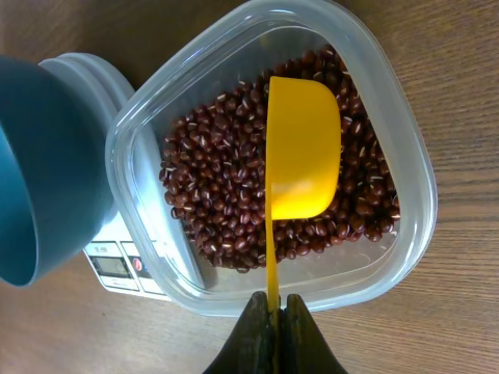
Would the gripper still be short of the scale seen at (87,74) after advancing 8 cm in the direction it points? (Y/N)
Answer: Y
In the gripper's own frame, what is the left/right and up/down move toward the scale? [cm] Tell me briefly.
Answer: Just 14.4 cm left and 4.4 cm up.
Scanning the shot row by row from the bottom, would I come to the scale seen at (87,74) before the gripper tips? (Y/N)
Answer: N.
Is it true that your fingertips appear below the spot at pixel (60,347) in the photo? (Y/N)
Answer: N.
